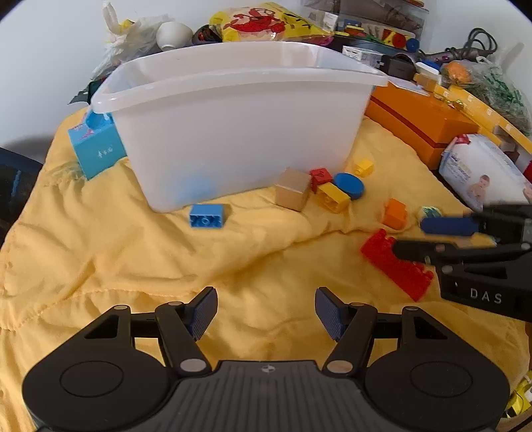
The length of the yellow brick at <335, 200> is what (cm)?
3.7 cm
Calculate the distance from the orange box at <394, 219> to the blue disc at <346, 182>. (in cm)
7.1 cm
